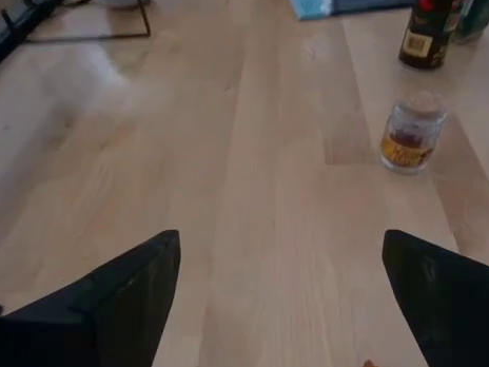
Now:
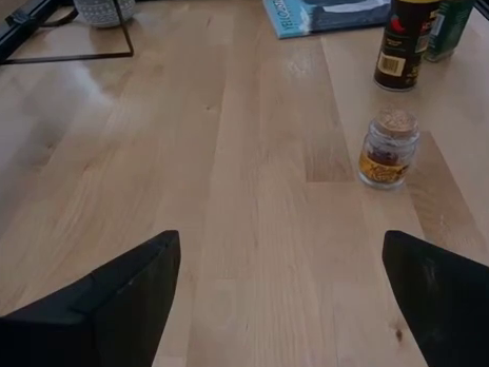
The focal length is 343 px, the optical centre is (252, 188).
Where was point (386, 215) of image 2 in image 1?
[408, 200]
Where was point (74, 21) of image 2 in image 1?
[91, 2]
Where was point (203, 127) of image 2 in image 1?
[220, 108]
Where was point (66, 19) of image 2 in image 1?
[84, 0]
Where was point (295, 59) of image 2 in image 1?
[315, 40]
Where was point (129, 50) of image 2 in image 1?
[146, 31]
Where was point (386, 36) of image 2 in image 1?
[413, 15]
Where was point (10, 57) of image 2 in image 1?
[28, 37]
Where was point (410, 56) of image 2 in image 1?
[438, 35]
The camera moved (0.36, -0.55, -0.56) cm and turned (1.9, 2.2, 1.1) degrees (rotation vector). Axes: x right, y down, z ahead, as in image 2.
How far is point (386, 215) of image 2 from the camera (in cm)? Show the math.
Same point in image 1: (408, 200)
Lens distortion: small
With the camera's turn undone = (408, 200) rotated by (-1.9, -2.2, -1.1) degrees = (393, 208)
Shift in x = 393 − 386 = 7 px, too small to triangulate
Estimated depth ≈ 27.2 cm
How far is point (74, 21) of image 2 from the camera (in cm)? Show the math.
Same point in image 1: (91, 2)
Lens distortion: small
With the camera's turn undone = (91, 2) rotated by (-1.9, -2.2, -1.1) degrees = (74, 16)
Shift in y = 16 − 21 = -5 px, too small to triangulate
Estimated depth ≈ 57.8 cm
